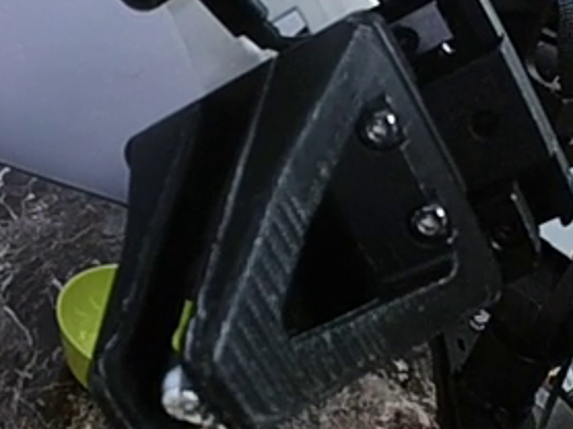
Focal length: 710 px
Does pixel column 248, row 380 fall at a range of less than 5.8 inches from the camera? Yes.
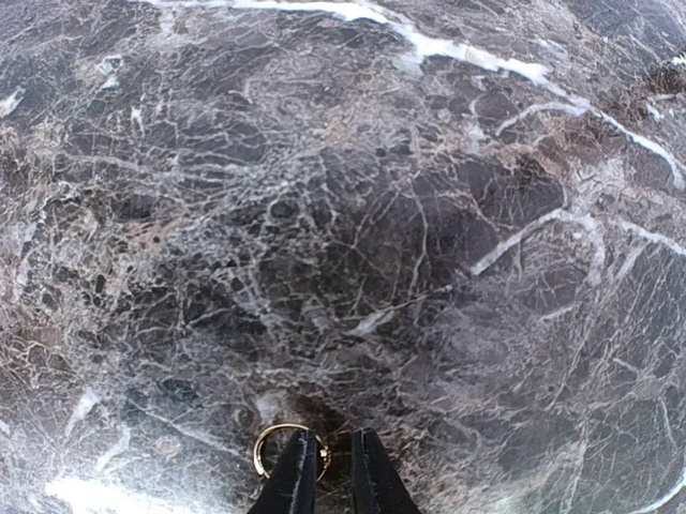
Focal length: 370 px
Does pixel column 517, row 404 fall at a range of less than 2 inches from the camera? No.
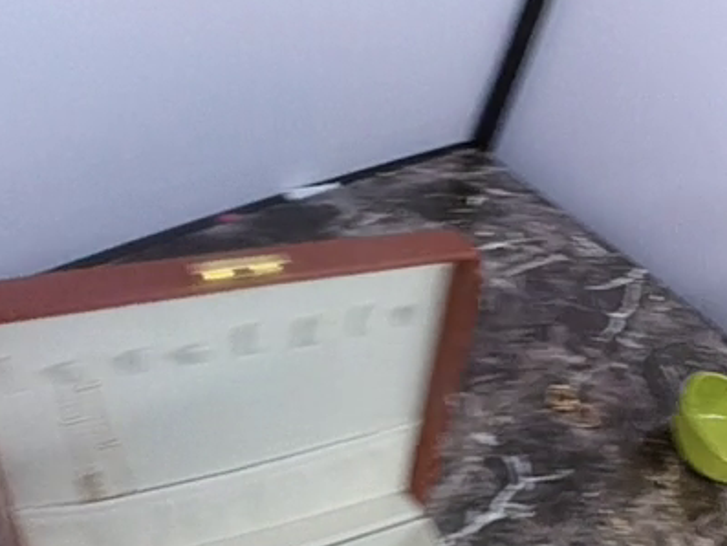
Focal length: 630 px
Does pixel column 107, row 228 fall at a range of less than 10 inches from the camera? No.
